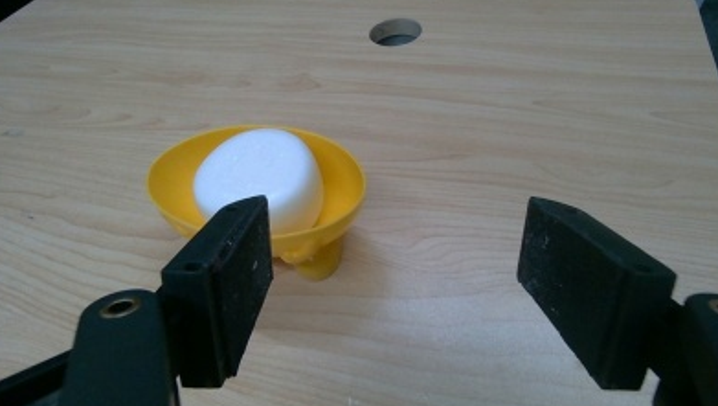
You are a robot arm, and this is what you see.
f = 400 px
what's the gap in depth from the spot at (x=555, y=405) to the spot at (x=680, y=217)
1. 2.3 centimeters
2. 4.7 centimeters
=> 2
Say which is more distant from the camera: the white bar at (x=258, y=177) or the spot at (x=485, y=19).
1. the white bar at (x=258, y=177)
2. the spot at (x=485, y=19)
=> 2
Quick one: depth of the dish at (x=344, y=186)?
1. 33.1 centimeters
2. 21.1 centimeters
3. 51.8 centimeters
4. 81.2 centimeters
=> 2
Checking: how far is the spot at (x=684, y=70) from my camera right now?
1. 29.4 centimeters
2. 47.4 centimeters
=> 1
